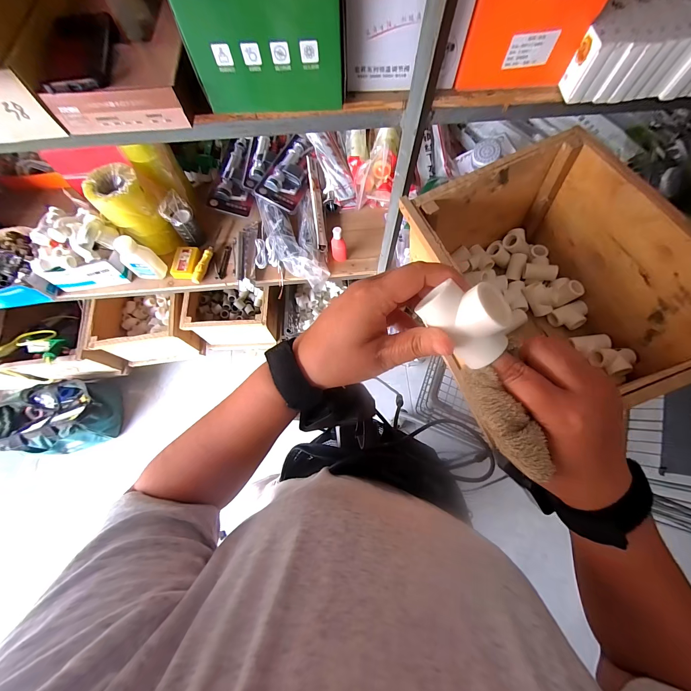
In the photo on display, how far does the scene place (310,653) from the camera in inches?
5.69

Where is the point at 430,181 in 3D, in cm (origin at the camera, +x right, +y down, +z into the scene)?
(26.2, -50.3, 93.2)

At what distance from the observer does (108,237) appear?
0.825m

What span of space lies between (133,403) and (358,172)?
133.4 centimetres

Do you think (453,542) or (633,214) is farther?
(633,214)

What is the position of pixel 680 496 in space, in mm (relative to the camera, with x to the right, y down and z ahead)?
(745, 336, 675)

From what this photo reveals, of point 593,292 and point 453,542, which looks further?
point 593,292

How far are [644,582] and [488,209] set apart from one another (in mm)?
564

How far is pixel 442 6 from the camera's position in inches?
14.06

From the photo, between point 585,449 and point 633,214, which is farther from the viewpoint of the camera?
point 633,214

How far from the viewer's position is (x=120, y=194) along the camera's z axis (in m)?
0.732

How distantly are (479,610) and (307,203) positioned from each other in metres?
1.029

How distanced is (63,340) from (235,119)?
1.081m

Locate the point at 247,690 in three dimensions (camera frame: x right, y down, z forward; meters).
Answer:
(-0.041, 0.146, 0.129)

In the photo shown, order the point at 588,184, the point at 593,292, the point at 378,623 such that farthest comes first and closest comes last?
1. the point at 593,292
2. the point at 588,184
3. the point at 378,623

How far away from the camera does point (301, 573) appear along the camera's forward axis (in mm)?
176

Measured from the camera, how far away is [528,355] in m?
0.203

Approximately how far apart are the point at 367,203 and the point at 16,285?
1.029m

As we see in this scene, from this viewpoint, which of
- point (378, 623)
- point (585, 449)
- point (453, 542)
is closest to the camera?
point (378, 623)

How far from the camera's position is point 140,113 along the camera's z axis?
1.400ft

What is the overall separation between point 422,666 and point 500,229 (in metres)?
0.698

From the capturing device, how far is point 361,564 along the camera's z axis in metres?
0.188

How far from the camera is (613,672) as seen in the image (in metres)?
0.257
